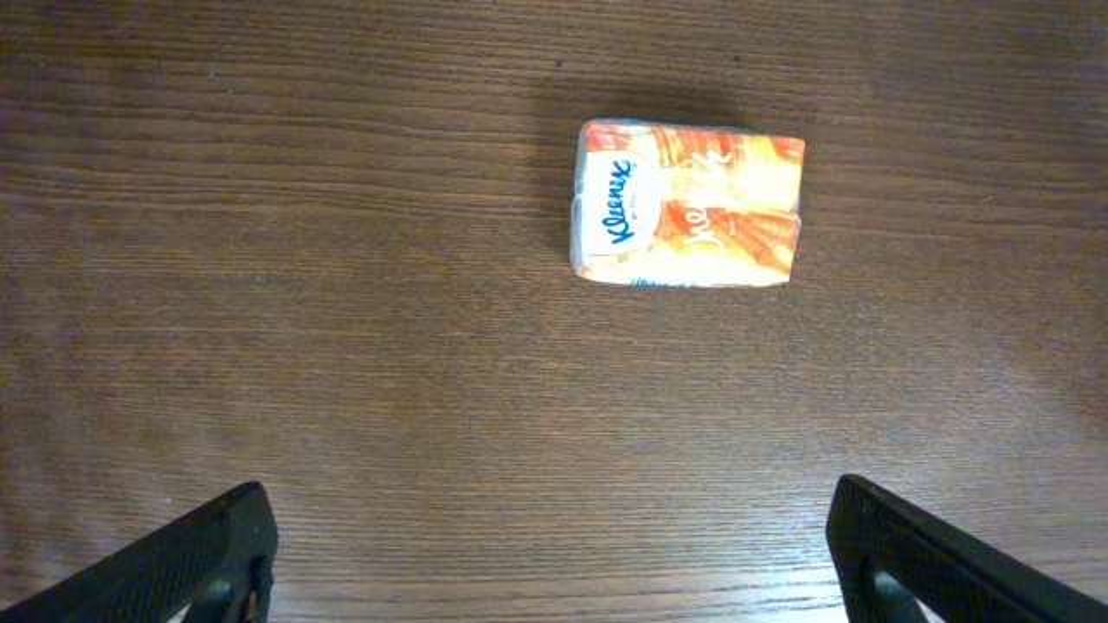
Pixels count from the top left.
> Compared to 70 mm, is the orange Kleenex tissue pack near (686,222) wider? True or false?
False
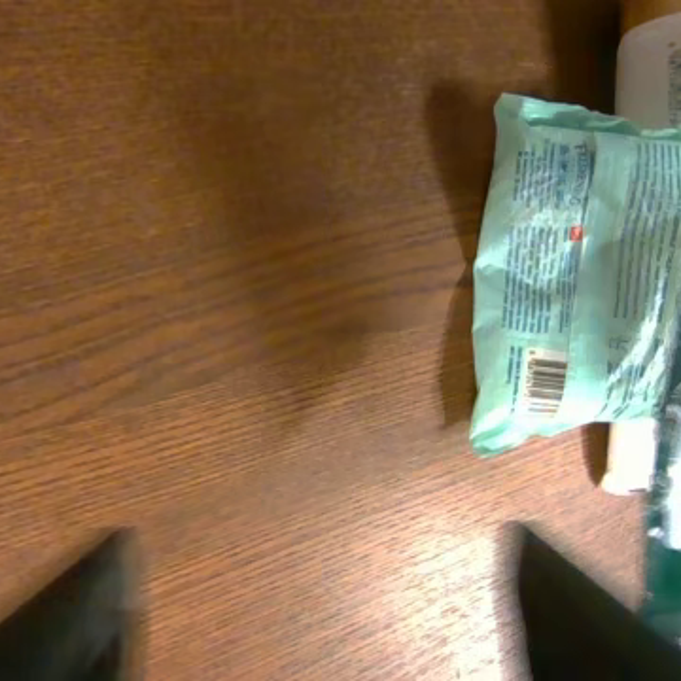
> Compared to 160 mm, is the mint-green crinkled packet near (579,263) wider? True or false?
False
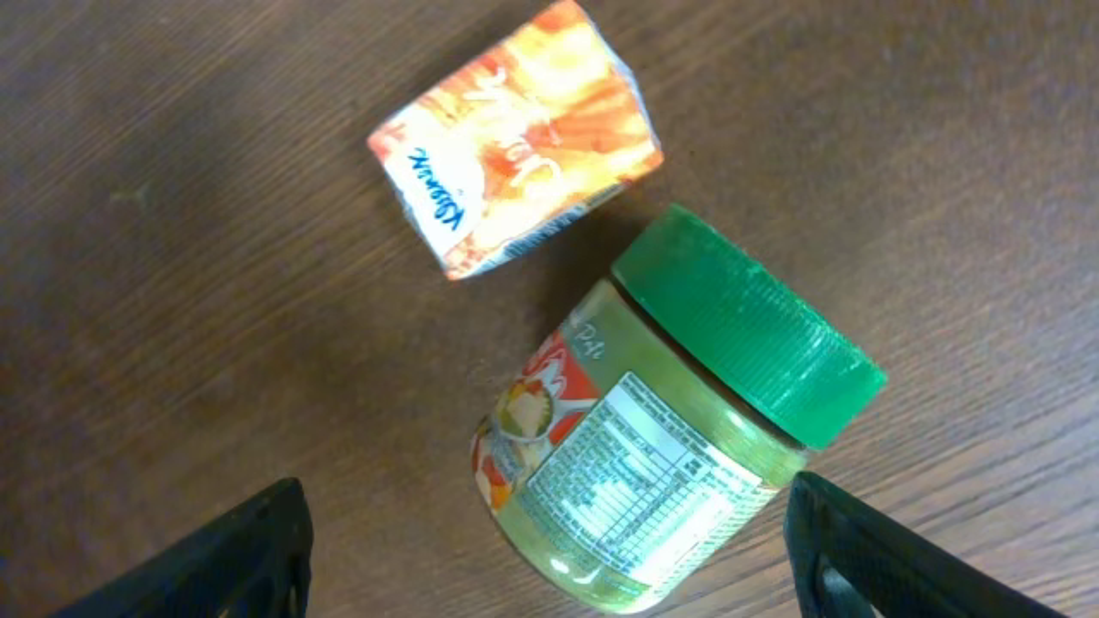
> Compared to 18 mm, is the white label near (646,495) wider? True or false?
True
